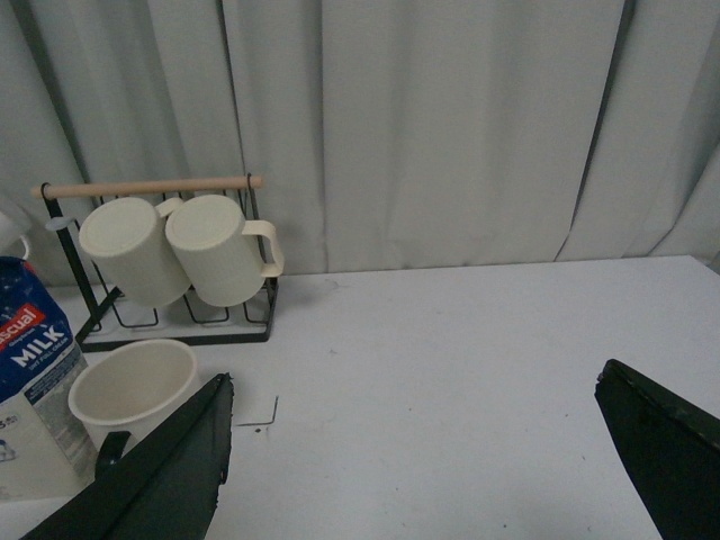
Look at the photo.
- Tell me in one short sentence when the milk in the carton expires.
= I can't tell from the photo when the milk expires.
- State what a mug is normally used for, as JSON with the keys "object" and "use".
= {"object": "mug", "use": "holding drinks, often hot ones, for drinking"}
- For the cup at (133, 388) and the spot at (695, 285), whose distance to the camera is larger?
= spot at (695, 285)
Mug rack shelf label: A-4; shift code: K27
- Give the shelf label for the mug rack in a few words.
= Shelf A-4
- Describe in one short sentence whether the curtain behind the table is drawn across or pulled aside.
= The curtain is drawn across behind the table.
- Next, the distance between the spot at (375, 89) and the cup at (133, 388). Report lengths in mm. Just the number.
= 383
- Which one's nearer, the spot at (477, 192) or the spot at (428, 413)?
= spot at (428, 413)
